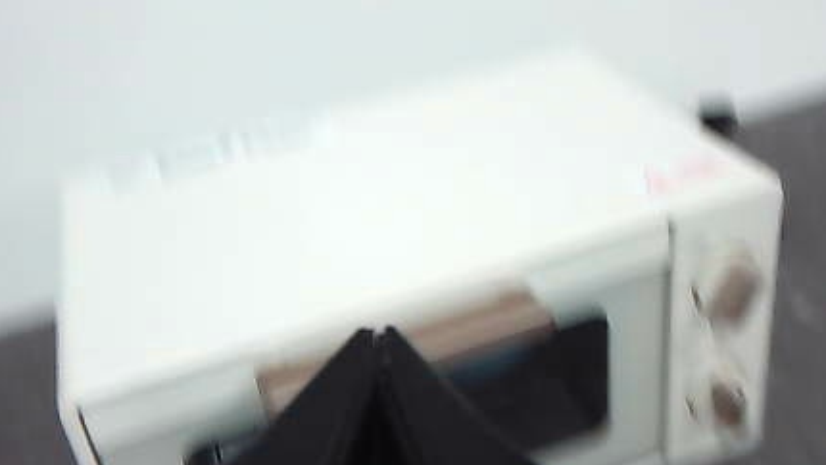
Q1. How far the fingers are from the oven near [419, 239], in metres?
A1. 0.315 m.

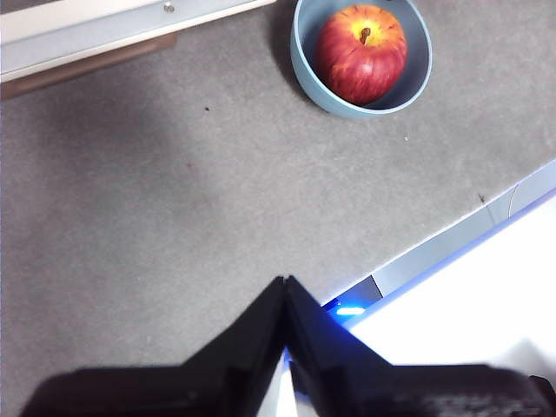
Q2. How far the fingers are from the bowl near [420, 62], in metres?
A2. 0.271 m.

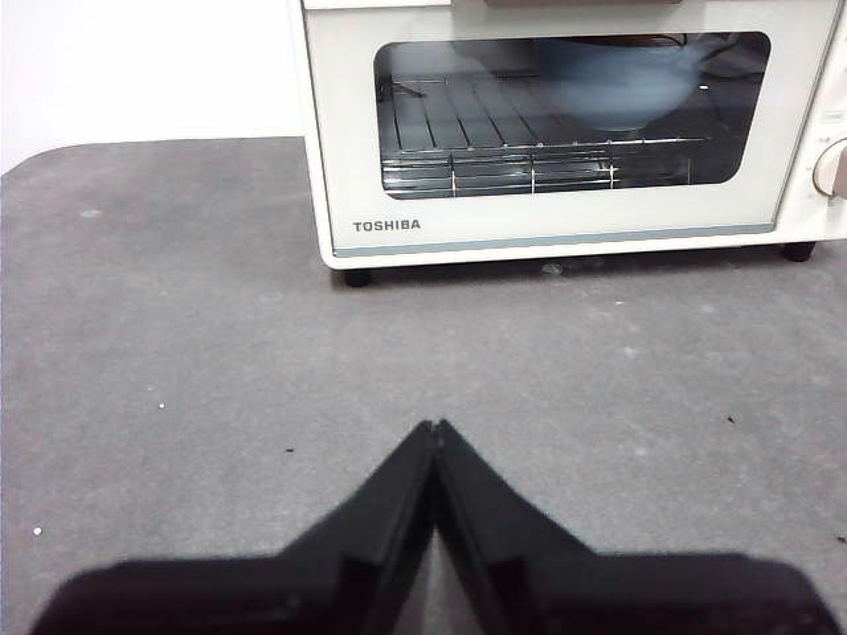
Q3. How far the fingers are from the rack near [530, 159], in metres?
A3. 0.264 m.

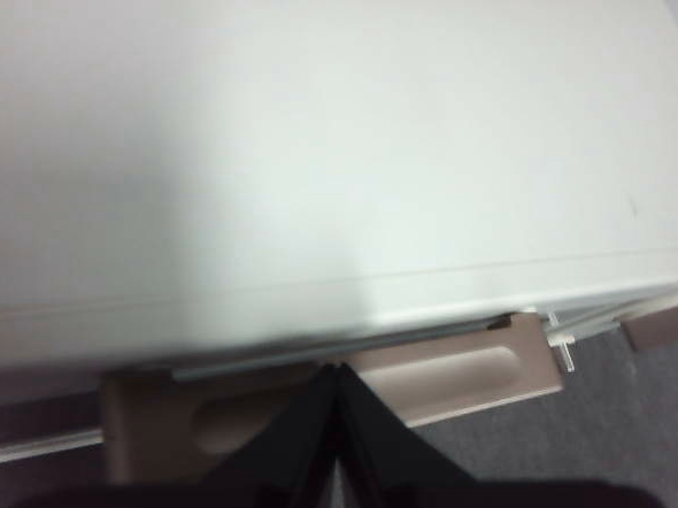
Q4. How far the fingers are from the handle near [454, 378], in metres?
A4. 0.045 m.

